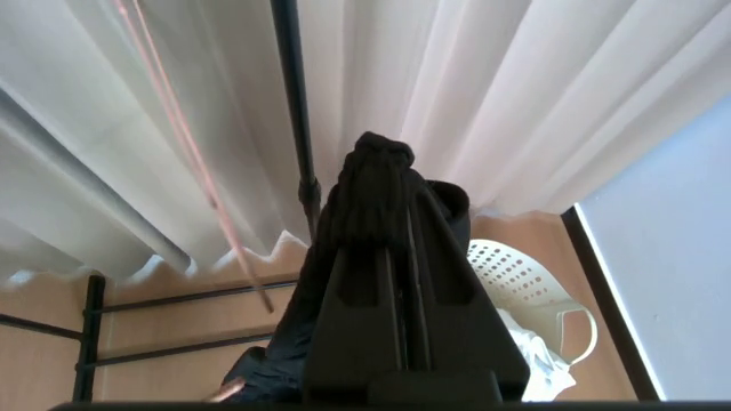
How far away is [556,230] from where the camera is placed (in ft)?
4.828

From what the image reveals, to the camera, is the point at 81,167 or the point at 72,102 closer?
the point at 72,102

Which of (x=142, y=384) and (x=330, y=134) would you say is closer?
(x=330, y=134)

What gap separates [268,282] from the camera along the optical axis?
130.4cm

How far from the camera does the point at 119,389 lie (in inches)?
44.29

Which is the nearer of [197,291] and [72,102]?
[72,102]

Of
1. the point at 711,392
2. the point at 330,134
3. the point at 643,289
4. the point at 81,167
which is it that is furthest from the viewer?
the point at 643,289

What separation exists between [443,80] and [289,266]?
878mm

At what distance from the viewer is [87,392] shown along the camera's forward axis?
110.3 cm

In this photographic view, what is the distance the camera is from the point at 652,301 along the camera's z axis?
114.4 centimetres

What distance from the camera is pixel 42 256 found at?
3.500 feet

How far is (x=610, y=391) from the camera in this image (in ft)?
4.037

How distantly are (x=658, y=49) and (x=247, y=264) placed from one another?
1270 millimetres

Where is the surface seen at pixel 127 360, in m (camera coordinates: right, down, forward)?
(-0.750, 0.488, 1.157)

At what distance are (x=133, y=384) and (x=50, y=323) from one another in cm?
35.5

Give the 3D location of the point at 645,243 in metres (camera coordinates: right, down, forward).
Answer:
(0.872, 0.117, 1.140)

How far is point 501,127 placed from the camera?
2.864 ft

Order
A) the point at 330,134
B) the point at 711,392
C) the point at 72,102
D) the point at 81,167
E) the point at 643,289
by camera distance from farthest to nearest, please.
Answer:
the point at 643,289, the point at 711,392, the point at 330,134, the point at 81,167, the point at 72,102

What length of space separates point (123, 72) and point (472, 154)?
0.759 metres

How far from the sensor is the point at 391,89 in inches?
27.39

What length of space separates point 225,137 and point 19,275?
105.5 cm

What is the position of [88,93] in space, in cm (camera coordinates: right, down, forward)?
(-43.9, -18.0, 58.1)

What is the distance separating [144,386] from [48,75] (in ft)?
3.250
